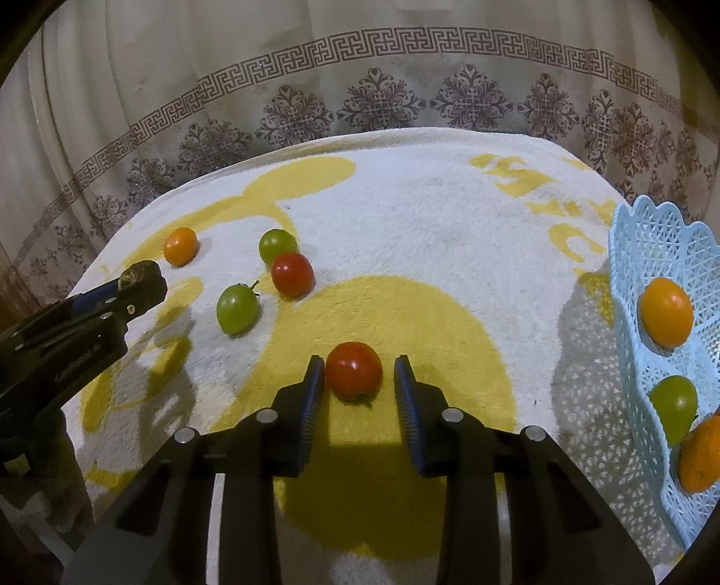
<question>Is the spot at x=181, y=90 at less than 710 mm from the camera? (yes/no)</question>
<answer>yes</answer>
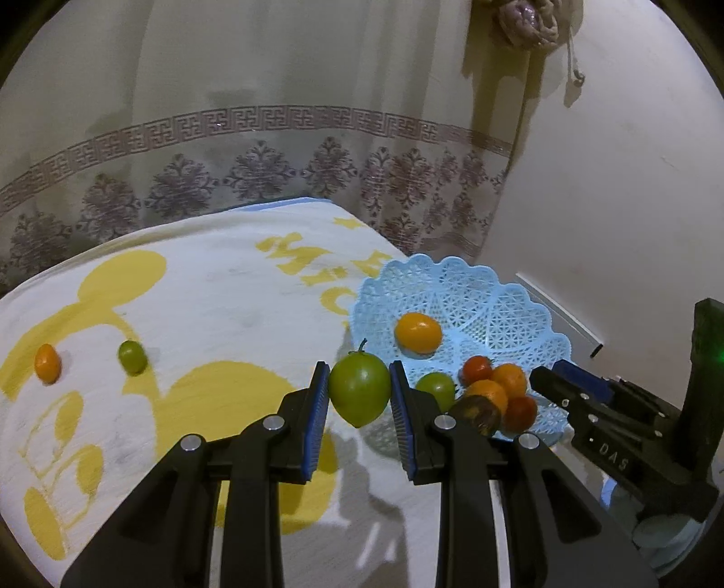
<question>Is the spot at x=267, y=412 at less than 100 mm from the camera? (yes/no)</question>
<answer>no</answer>
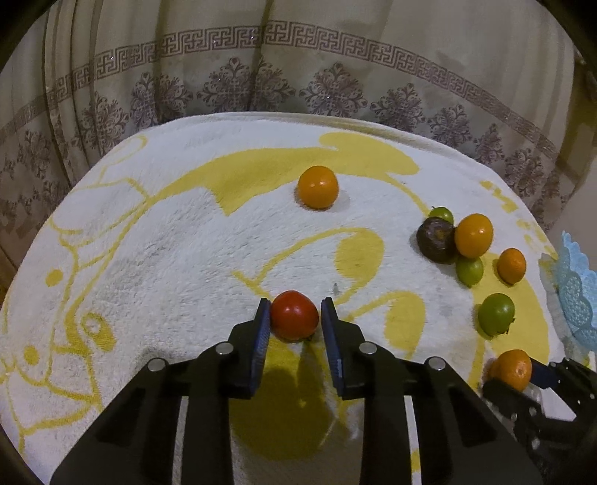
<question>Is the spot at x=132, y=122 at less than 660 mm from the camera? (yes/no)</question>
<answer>yes</answer>
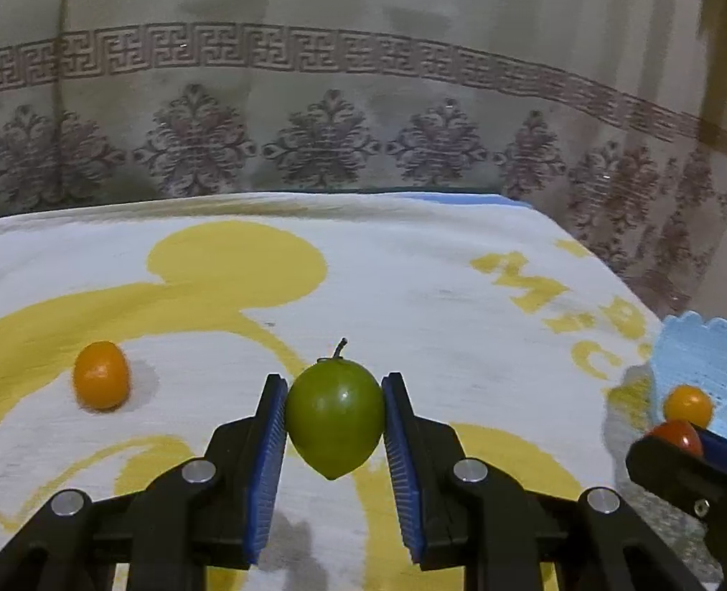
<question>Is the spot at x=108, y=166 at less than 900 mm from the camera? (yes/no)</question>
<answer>yes</answer>
